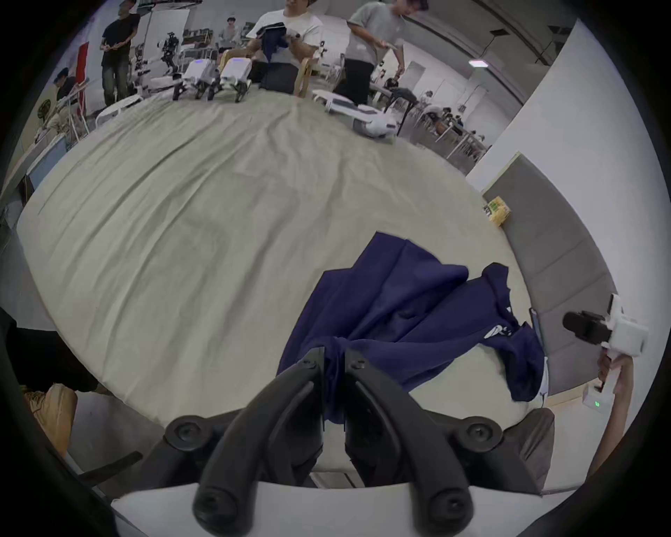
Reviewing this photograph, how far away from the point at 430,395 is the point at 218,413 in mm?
267

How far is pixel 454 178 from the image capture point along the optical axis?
2.616ft

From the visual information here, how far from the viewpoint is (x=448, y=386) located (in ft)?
0.790

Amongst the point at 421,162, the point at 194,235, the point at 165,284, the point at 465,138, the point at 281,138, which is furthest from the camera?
the point at 465,138

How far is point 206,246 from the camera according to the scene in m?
0.222

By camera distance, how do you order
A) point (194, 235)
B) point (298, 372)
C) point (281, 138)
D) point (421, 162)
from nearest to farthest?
point (298, 372)
point (194, 235)
point (281, 138)
point (421, 162)

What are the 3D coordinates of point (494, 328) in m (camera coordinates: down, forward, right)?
(0.109, 0.279, 0.292)

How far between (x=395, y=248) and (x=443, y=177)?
68.2cm

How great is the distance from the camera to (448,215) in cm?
51.5

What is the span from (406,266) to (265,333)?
0.202m

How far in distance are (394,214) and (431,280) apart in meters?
0.189

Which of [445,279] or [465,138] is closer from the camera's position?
[445,279]

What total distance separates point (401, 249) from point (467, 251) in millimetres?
305

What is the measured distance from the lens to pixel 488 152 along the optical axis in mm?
1046

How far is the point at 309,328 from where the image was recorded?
21.1 centimetres

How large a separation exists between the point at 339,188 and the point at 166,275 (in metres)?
0.330

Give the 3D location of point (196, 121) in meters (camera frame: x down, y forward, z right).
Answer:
(-0.416, 0.361, -0.392)

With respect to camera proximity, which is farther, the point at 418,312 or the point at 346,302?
the point at 418,312

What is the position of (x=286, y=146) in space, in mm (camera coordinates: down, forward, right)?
(-288, 400, -115)

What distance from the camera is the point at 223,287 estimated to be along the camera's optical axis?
207 mm

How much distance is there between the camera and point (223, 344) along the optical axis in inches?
6.98

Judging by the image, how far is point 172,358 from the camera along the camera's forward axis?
0.482 feet

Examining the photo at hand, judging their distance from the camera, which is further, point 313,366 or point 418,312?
point 418,312
